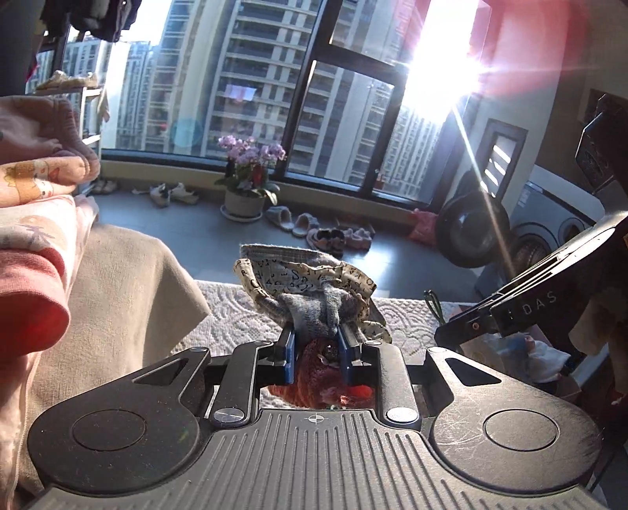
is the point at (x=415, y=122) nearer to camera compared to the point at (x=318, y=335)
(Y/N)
N

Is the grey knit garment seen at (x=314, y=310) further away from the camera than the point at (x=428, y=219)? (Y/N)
N

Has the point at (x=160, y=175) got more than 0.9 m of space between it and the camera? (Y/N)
Y

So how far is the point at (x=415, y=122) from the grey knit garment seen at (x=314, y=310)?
2.33 m

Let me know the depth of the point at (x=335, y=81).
1.77 m

